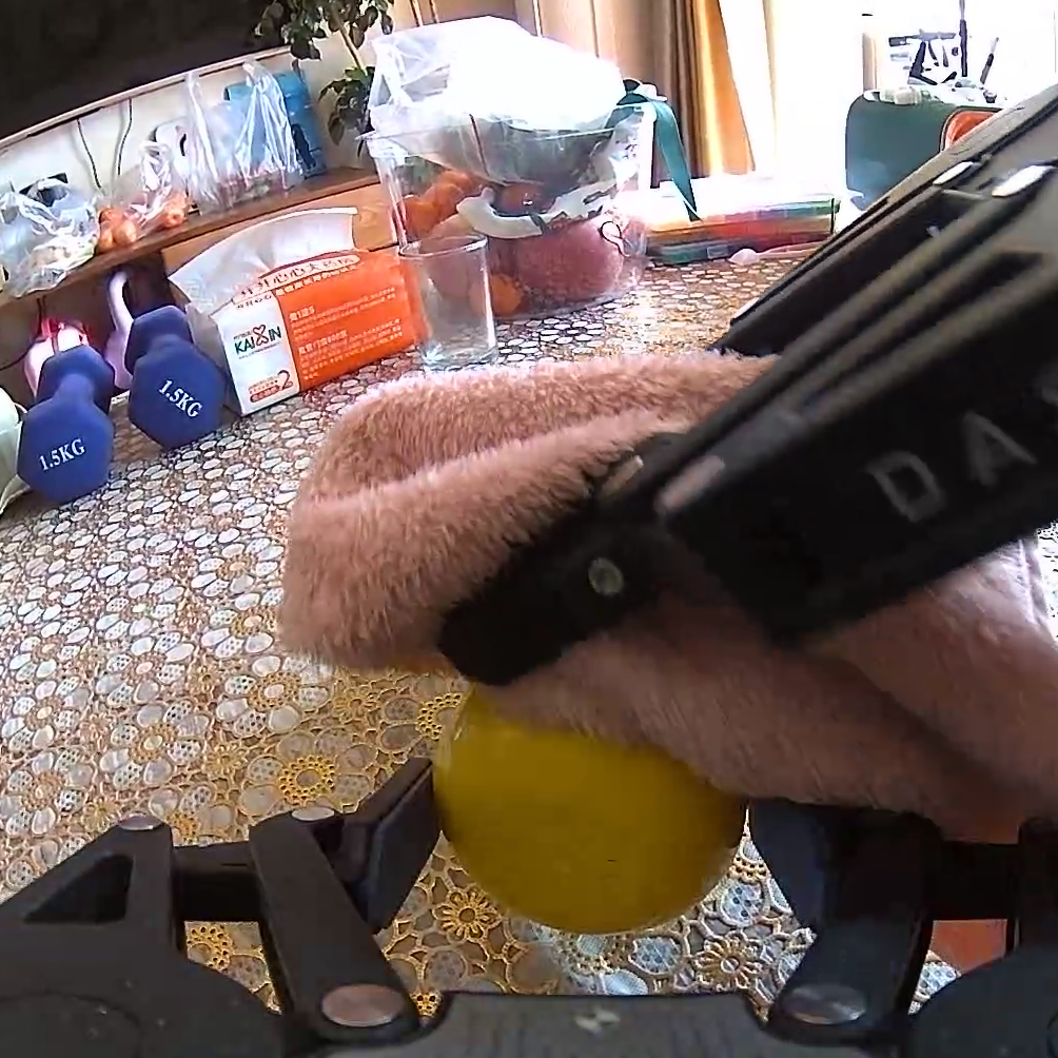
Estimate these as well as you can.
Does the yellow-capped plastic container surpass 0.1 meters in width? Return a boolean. False
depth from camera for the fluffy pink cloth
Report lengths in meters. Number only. 0.102
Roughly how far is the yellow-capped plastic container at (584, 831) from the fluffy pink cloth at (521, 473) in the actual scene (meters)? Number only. 0.054
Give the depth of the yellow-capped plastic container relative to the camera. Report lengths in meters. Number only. 0.116
